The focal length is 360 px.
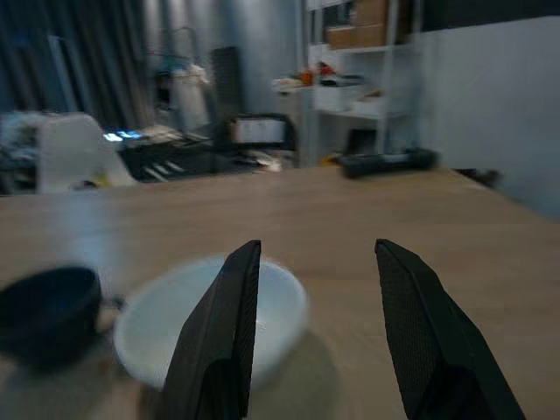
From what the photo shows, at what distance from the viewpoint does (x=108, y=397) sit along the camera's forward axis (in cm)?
27.0

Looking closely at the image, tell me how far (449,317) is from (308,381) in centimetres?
22.7

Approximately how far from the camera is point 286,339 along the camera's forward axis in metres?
0.260

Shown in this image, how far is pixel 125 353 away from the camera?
24.3cm

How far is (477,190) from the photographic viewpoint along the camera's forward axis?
619 millimetres

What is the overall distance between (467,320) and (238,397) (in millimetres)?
49

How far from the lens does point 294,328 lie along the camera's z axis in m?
0.269

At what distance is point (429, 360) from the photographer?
0.070 metres

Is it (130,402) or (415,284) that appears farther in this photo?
(130,402)

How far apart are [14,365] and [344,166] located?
0.603 m

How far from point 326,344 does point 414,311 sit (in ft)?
0.791

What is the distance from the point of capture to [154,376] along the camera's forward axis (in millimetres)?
229

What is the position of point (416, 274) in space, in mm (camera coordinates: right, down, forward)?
(32, 16, 84)

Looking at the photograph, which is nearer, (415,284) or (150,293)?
(415,284)

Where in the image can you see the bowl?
(164, 319)

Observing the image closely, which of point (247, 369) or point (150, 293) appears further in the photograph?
point (150, 293)

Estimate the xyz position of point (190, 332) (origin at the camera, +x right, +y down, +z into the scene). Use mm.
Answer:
(-19, 26, 72)

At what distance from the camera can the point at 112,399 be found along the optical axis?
26.8 cm
